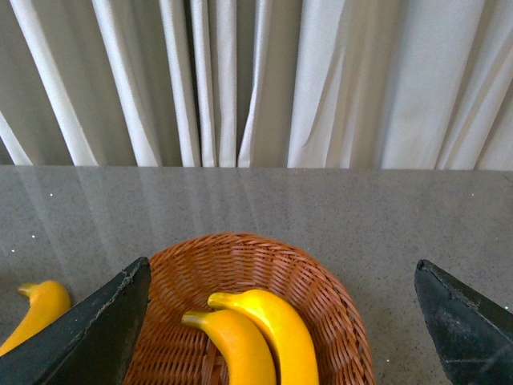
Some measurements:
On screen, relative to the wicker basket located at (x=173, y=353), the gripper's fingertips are higher.
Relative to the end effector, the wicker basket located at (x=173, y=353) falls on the left.
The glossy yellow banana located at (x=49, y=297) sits 34.2 cm from the gripper's fingertips.
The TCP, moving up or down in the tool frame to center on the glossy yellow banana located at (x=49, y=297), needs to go 19.4 cm down.
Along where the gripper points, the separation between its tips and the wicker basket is 11.2 cm.
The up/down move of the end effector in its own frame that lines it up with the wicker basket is 21.3 cm down.
